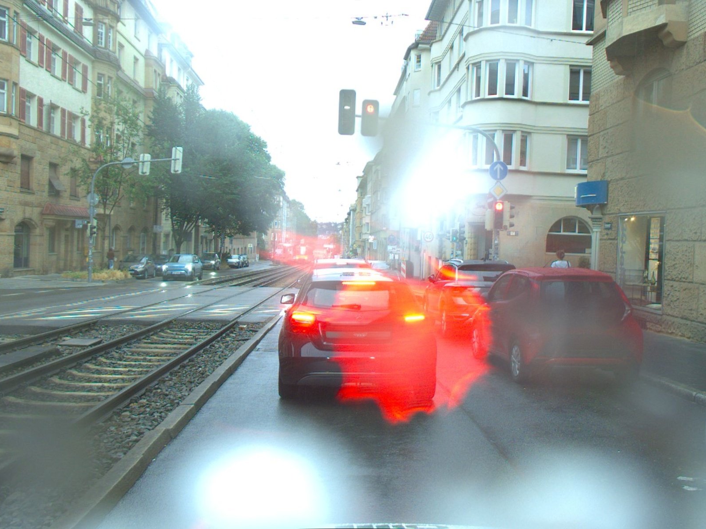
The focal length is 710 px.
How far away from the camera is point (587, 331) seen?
9.03 metres

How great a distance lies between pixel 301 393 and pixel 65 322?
9.06m

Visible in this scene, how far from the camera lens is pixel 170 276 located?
4286cm

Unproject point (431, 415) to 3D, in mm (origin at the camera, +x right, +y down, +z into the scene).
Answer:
(813, 1498, 7387)

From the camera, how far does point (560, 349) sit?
29.5 feet

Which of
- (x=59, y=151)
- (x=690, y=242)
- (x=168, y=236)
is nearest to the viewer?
(x=690, y=242)

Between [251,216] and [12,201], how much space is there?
1664 inches

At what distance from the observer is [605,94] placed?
60.8ft

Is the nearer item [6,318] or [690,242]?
[690,242]

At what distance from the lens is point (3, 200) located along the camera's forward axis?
114 ft

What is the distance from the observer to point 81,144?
44963 millimetres

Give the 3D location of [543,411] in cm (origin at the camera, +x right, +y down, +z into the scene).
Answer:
(241, 177, 901)

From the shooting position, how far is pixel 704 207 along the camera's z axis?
13367 mm

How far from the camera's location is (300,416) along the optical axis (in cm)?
748

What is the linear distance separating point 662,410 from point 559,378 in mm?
1671

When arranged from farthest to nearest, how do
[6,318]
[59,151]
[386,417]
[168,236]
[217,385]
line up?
[168,236] → [59,151] → [6,318] → [217,385] → [386,417]

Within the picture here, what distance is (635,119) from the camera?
16664 millimetres

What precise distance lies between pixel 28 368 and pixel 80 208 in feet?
124

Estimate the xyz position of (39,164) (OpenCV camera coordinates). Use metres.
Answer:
(-17.06, -5.20, 38.81)

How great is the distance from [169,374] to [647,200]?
11.2 metres

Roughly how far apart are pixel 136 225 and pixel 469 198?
3222 centimetres

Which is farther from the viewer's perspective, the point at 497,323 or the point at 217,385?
the point at 497,323
